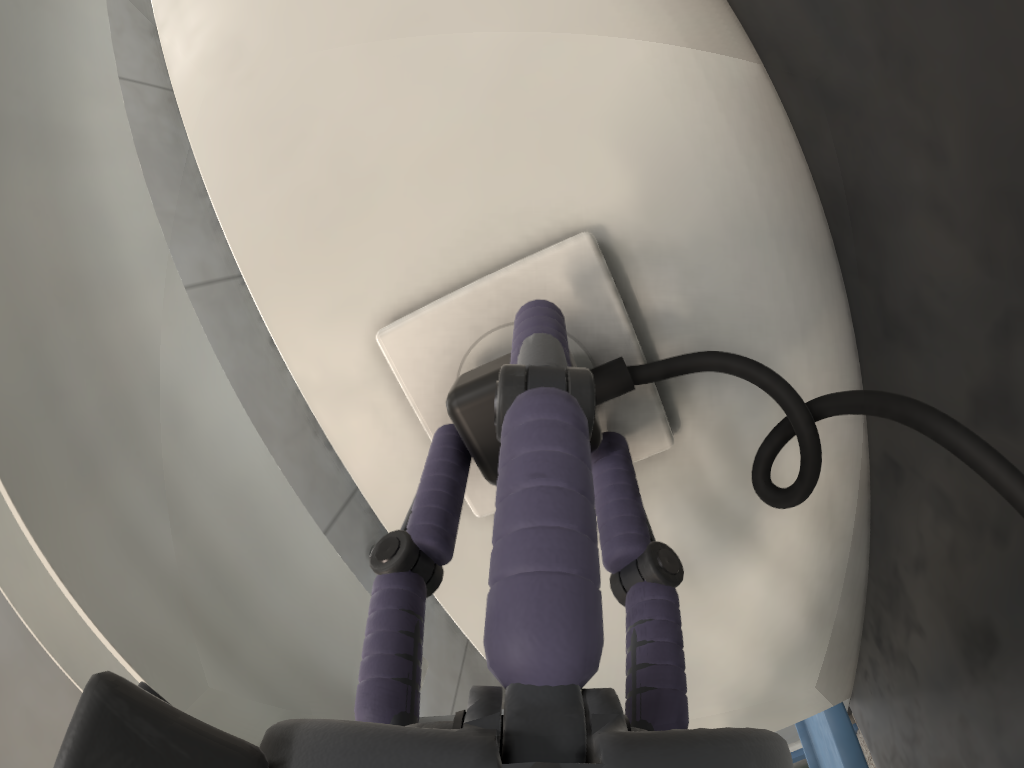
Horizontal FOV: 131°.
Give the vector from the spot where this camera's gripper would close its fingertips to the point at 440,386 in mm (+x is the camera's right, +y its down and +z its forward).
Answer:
(-32, -12, 27)

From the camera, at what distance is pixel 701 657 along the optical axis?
20.7 centimetres

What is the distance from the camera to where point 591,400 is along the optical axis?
72mm

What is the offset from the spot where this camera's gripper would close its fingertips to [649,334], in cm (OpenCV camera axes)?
(4.3, -3.1, 2.4)

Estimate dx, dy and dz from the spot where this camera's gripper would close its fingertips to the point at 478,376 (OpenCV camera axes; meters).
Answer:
(-0.016, -0.016, 0.000)

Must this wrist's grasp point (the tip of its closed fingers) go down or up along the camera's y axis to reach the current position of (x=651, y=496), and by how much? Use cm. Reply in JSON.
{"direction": "down", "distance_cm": 3.3}

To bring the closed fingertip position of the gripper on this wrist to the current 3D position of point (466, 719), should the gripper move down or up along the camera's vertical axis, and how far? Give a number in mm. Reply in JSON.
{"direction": "down", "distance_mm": 19}

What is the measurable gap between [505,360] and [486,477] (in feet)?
0.120

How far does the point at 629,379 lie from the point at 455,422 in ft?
0.171

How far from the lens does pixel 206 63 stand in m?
0.130

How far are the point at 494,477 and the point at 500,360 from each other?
3.6 centimetres

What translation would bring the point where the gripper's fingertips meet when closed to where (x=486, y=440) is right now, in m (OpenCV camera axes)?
(-0.014, 0.003, 0.000)

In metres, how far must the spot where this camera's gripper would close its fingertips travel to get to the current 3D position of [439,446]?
0.030

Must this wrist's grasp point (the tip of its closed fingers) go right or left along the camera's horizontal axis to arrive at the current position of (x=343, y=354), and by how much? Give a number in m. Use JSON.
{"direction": "left", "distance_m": 0.072}

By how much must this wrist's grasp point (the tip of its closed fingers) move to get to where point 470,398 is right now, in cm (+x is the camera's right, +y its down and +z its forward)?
(-1.8, -0.9, -0.3)

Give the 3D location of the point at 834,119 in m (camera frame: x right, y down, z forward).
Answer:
(0.100, -0.082, 0.097)

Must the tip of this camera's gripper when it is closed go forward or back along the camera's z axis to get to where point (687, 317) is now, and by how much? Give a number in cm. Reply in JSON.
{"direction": "forward", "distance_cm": 2.0}

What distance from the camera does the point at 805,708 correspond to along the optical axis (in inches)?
8.93

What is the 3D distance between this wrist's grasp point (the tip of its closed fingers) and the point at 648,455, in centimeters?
5.4

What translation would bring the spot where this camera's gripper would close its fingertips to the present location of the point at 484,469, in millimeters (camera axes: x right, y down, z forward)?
(-15, 13, 4)
